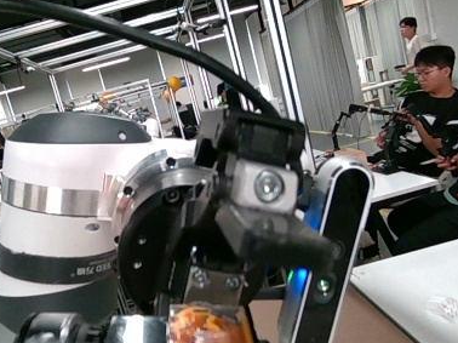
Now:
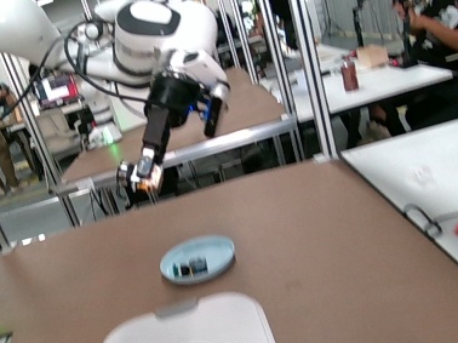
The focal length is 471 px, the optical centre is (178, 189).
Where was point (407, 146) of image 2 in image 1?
[417, 267]
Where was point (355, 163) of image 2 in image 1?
[362, 285]
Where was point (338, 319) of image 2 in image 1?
out of view
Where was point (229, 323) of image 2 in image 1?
out of view
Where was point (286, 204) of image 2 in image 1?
hidden
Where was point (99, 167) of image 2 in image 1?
hidden
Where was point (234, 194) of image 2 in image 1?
hidden
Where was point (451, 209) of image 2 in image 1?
out of view
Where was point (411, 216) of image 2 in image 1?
out of view
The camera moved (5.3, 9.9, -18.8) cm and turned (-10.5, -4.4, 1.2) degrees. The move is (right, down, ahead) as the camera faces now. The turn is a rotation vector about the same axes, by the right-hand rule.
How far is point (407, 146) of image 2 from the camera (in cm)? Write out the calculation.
In image 1: (417, 267)
Lens distortion: small
Without the rotation = (417, 267) rotated by (10.5, 4.4, -1.2) degrees = (462, 176)
Disparity in x = 462 - 407 = 55 px
Pixels from centre = 462 - 178 = 284 px
Depth = (focal length * move right - pixels from centre * move ahead) / disparity = (471 * 5.3 - 284 * (-18.8)) / 55 = (2496.3 - (-5339.2)) / 55 = 7835.5 / 55 = 142.5 cm
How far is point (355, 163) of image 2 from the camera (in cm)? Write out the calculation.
In image 1: (362, 285)
Lens distortion: small
Without the rotation = (362, 285) rotated by (10.5, 4.4, -1.2) degrees = (402, 195)
Disparity in x = 402 - 355 = 47 px
Pixels from centre = 402 - 178 = 224 px
Depth = (focal length * move right - pixels from centre * move ahead) / disparity = (471 * 5.3 - 224 * (-18.8)) / 47 = (2496.3 - (-4211.2)) / 47 = 6707.5 / 47 = 142.7 cm
